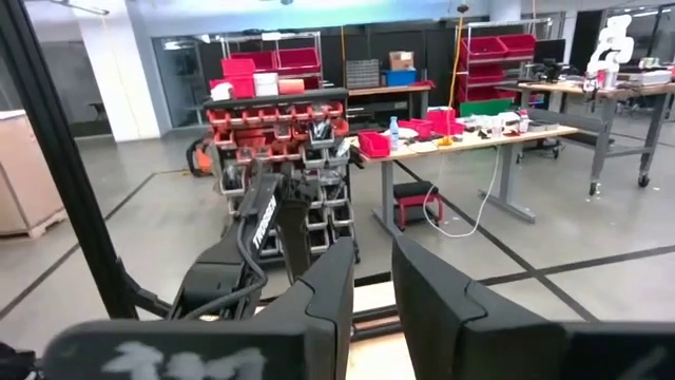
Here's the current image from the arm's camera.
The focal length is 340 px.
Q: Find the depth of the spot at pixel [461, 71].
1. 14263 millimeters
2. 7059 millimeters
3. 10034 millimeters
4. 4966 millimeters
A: 4. 4966 millimeters
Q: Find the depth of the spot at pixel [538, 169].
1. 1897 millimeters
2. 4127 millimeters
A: 2. 4127 millimeters
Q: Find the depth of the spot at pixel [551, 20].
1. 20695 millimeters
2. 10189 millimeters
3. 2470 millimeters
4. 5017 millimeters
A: 4. 5017 millimeters
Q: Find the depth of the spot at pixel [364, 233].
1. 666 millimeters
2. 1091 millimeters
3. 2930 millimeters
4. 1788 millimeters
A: 3. 2930 millimeters
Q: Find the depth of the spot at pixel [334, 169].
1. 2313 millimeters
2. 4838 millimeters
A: 1. 2313 millimeters
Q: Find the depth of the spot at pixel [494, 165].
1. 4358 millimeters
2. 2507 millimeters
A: 1. 4358 millimeters
